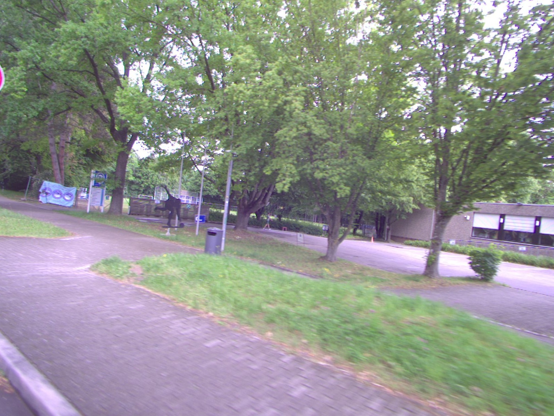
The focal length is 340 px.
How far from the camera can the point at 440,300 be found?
31.6ft

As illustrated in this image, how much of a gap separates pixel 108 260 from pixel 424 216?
31.9 m

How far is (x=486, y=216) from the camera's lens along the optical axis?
28790 mm

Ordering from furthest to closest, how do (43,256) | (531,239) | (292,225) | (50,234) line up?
1. (292,225)
2. (531,239)
3. (50,234)
4. (43,256)

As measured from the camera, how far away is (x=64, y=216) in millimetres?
20766

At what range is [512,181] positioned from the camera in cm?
1026

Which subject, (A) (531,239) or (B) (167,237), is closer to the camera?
(B) (167,237)

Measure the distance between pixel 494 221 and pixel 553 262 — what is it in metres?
6.35

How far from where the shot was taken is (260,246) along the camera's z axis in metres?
17.6

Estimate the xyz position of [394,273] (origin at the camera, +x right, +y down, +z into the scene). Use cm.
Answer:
(468, 249, 1333)

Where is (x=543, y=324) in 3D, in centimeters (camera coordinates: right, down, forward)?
(663, 277, 814)

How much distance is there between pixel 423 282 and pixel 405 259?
897 cm

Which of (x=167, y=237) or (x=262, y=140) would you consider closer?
(x=262, y=140)

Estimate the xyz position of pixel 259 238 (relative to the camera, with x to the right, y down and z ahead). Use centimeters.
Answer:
(-101, 180, 2086)

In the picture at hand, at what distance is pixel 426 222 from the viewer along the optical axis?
33815 millimetres

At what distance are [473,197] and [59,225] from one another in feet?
56.6

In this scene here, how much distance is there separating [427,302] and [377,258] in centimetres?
1022

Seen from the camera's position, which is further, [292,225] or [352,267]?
[292,225]

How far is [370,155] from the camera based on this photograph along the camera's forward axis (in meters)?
14.0

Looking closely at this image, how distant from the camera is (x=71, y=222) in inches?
714

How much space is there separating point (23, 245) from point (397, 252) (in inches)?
844

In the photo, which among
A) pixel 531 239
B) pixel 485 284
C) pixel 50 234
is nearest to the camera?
pixel 50 234

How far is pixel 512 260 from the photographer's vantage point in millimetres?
24429
